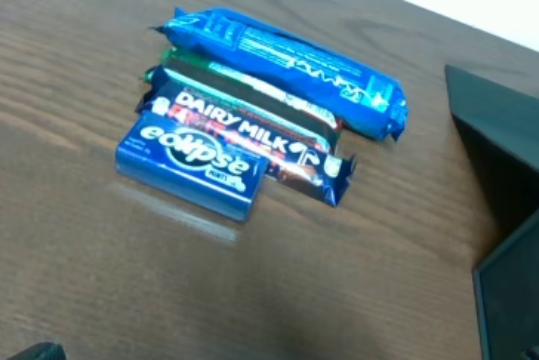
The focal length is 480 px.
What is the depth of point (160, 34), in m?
0.36
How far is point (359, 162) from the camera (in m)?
0.34
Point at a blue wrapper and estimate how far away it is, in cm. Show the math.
Pixel: (234, 39)
Edge pixels: (276, 87), (300, 37)
Apparent size = sqrt((300 - 276)**2 + (87 - 37)**2) = 55 px
Real size ~ 4.0 cm
Depth = focal length * real size / apparent size = 480 * 4.0 / 55 = 34.9 cm
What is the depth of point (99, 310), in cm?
22.0
